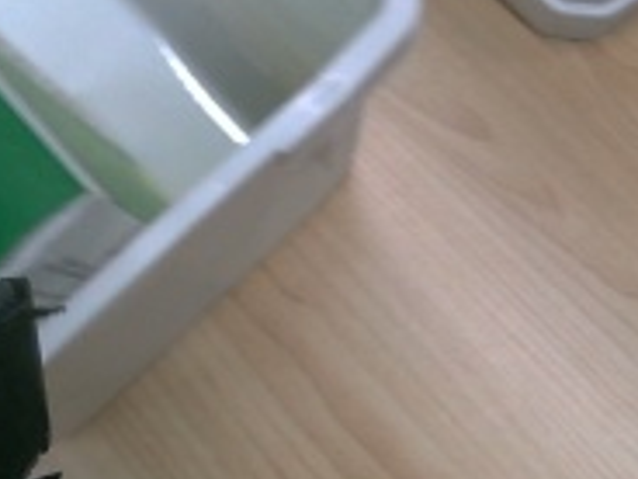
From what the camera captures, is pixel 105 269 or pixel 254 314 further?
pixel 254 314

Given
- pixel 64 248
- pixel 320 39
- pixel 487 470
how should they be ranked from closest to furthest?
1. pixel 64 248
2. pixel 320 39
3. pixel 487 470

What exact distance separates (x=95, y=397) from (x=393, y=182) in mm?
127

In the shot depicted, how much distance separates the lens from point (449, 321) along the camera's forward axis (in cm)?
26.8

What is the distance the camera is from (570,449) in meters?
0.26

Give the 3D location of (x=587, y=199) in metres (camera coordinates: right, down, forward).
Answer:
(0.100, -0.015, 0.275)

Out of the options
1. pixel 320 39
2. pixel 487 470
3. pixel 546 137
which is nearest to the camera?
pixel 320 39

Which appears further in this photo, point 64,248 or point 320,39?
point 320,39

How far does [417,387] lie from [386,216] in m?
0.06

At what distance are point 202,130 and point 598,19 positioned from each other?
15.0 centimetres

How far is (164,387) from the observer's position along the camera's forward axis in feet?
0.87

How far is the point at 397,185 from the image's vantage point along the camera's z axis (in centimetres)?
27.7

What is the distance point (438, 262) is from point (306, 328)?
5.3 centimetres

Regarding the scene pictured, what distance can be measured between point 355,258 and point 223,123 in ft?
0.23

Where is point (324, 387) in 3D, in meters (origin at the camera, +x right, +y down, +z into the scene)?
(0.002, 0.052, 0.265)

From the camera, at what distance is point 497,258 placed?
0.27 metres

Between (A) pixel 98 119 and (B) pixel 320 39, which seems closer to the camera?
(B) pixel 320 39

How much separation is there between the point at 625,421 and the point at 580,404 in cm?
1.7

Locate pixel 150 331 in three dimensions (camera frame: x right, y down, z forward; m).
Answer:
(-0.051, 0.028, 0.232)

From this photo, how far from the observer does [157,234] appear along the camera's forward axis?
0.15 meters

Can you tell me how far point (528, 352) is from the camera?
266 mm

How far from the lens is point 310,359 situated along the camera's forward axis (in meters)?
0.27

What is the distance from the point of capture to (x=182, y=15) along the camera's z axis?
282 mm
